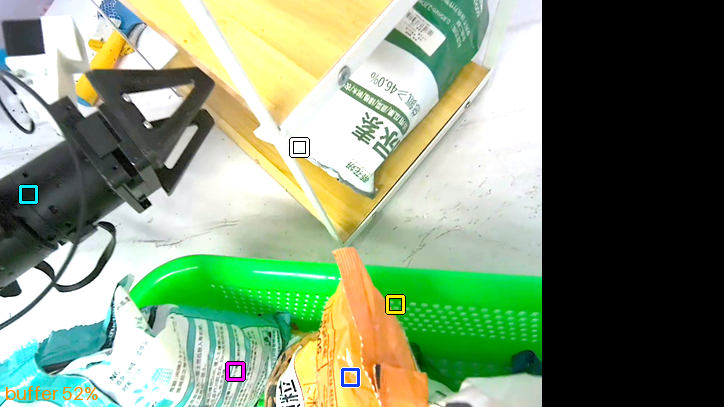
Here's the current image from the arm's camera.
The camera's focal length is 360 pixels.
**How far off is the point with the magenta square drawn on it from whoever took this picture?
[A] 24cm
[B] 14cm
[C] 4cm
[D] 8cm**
[A] 24cm

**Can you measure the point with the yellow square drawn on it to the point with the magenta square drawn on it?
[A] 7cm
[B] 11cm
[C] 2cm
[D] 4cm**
[B] 11cm

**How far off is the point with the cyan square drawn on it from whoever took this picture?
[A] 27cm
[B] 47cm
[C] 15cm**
[A] 27cm

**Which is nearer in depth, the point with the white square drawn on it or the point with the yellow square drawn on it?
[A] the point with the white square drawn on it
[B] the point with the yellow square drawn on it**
[B] the point with the yellow square drawn on it

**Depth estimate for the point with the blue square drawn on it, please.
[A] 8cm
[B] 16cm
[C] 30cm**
[B] 16cm

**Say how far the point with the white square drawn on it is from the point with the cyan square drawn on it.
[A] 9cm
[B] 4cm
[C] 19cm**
[C] 19cm

